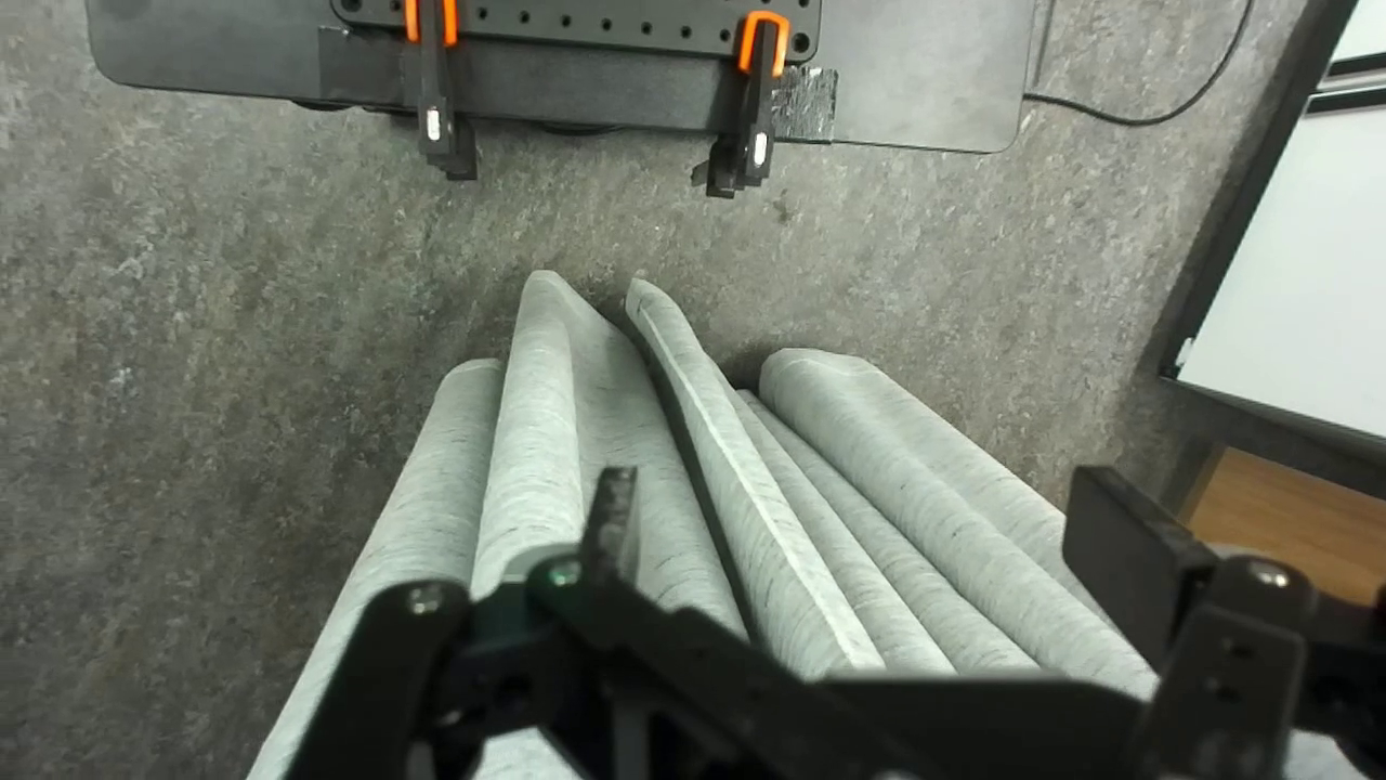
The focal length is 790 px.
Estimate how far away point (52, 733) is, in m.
1.375
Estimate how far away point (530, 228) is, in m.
1.312
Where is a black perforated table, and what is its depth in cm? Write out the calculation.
Location: (597, 80)
Edge pixels: (260, 98), (1023, 98)
Size in pixels = 1023 - 260 = 763 px
True size ~ 50.2 cm
Distance from the camera = focal length * true size / size in pixels = 790 * 50.2 / 763 = 52.0 cm
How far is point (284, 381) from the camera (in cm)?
130.9
